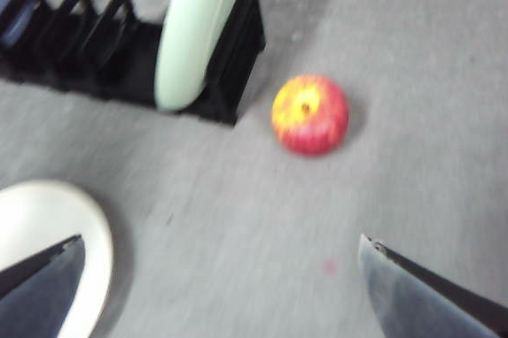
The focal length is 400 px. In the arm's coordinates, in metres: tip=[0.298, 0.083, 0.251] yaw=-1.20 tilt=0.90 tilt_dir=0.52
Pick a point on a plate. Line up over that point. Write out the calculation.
Plate: pixel (20, 250)
Where the gripper would land: (278, 337)
Error right in the image ≈ -0.261 m
Error up in the image ≈ 0.087 m
Image right, in the arm's axes = (cos(yaw), sin(yaw)) = (cos(-1.20), sin(-1.20)) = (0.362, -0.932)
Image up, in the arm's axes = (-sin(yaw), cos(yaw)) = (0.932, 0.362)
Move = error right × image right + error up × image up = -0.261 × (0.362, -0.932) + 0.087 × (0.932, 0.362) = (-0.013, 0.275) m
Goal = tip + move = (0.298, 0.083) + (-0.013, 0.275) = (0.285, 0.358) m
Distance to move = √((-0.013)² + 0.275²) = 0.275 m
Lined up already (within 0.02 m)? 0.275 ≥ 0.02, so no
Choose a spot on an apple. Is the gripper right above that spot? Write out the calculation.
Apple: pixel (310, 114)
Where the gripper would land: (278, 337)
Error right in the image ≈ 0.042 m
Error up in the image ≈ 0.171 m
Image right, in the arm's axes = (cos(yaw), sin(yaw)) = (cos(-1.20), sin(-1.20)) = (0.362, -0.932)
Image up, in the arm's axes = (-sin(yaw), cos(yaw)) = (0.932, 0.362)
Move = error right × image right + error up × image up = 0.042 × (0.362, -0.932) + 0.171 × (0.932, 0.362) = (0.175, 0.023) m
Goal = tip + move = (0.298, 0.083) + (0.175, 0.023) = (0.473, 0.106) m
Distance to move = √(0.175² + 0.023²) = 0.177 m
Lined up (within 0.02 m)? 0.177 ≥ 0.02, so no
